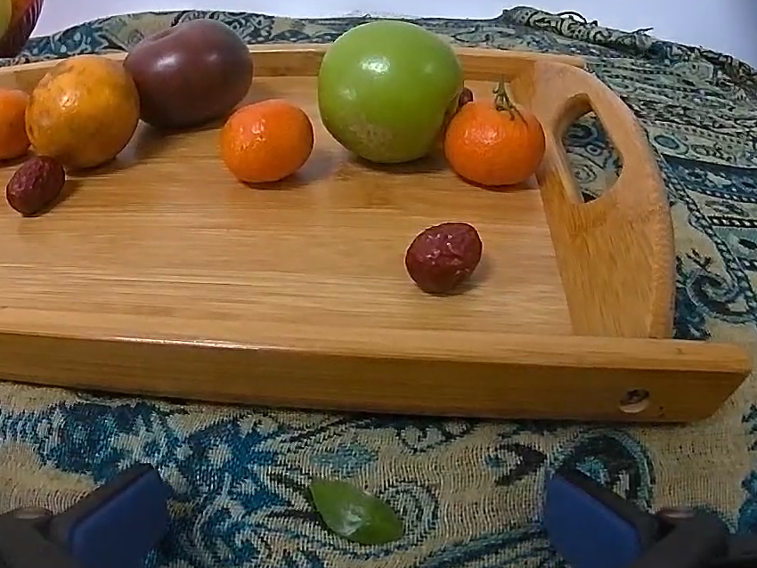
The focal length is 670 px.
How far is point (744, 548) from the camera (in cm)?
7.8
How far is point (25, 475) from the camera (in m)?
0.163
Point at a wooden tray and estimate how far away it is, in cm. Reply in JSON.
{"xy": [186, 299], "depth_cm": 20.5}
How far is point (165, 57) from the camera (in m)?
0.285
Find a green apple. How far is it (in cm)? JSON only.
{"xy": [389, 89], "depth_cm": 23.8}
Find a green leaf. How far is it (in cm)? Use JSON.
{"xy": [355, 514], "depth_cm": 15.7}
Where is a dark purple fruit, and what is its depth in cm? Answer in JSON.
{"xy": [189, 72], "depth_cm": 28.7}
